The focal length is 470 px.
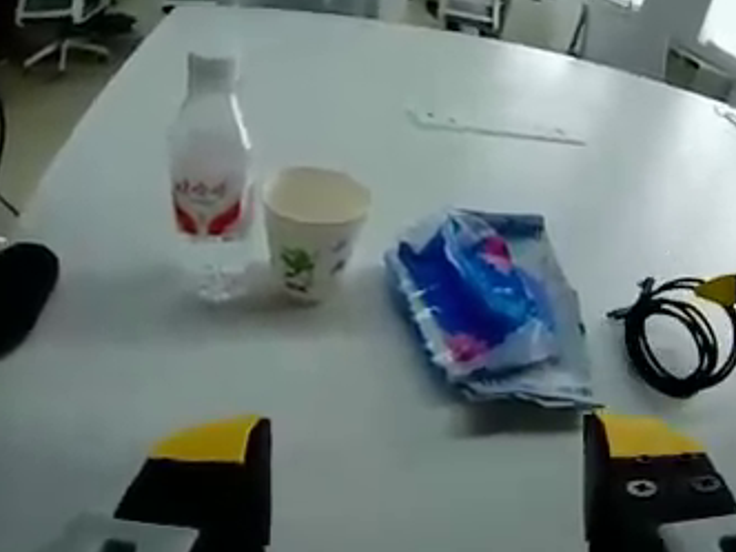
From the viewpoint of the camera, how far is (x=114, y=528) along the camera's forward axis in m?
0.065

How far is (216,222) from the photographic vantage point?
0.278m

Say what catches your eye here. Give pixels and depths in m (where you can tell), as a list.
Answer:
- blue plastic packet (482, 309): 0.320 m
- thin strip (497, 125): 0.662 m
- paper cup (311, 236): 0.298 m
- white table (371, 466): 0.261 m
- coiled black cable (675, 340)
- clear water bottle (209, 174)

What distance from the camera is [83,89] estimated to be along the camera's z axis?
208.4cm

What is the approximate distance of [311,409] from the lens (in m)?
0.284

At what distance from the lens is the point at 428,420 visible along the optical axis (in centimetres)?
29.0

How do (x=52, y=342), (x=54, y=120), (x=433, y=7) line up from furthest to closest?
(x=433, y=7), (x=54, y=120), (x=52, y=342)

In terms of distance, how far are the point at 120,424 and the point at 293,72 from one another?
1.964 ft

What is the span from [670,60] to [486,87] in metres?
1.993

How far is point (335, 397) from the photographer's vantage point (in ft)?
0.961

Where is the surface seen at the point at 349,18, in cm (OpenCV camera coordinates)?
(-6.0, -61.7, 101.5)

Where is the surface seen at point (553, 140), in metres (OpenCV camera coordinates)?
(0.287, -0.208, 0.666)

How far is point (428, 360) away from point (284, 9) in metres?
0.993

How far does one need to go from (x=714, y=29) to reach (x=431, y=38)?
2.518 m

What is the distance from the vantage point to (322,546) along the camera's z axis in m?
0.221

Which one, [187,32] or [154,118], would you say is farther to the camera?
[187,32]

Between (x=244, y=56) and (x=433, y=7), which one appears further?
(x=433, y=7)

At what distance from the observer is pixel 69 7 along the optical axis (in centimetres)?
202.6
